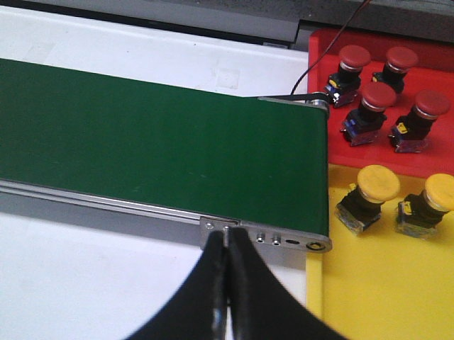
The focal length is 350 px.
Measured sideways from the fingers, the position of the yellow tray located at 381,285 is 0.148 metres to the right.
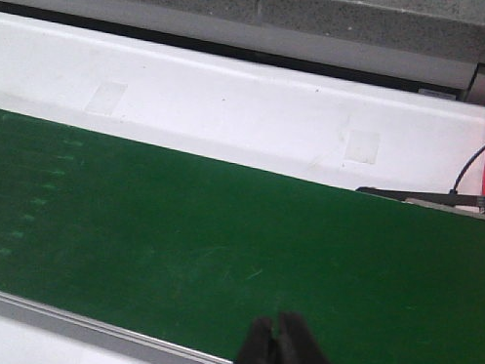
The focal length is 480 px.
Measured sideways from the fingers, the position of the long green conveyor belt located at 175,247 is 0.071 metres to the left.
